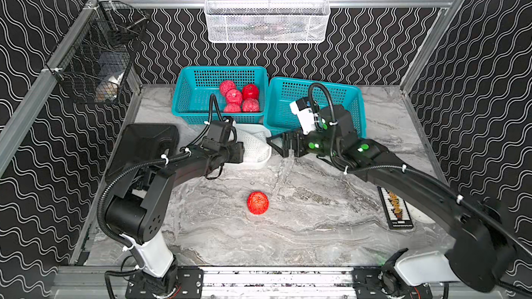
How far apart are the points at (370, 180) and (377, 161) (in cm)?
4.1
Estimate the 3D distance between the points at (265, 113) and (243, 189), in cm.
27.0
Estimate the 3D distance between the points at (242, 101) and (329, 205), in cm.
49.7
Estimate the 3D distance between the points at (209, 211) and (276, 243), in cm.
22.6
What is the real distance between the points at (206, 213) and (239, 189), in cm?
12.8
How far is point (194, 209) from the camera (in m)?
0.894
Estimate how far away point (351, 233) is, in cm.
84.6
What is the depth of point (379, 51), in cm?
113.6
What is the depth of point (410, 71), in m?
1.188
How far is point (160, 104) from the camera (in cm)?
116.7
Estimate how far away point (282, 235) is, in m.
0.844
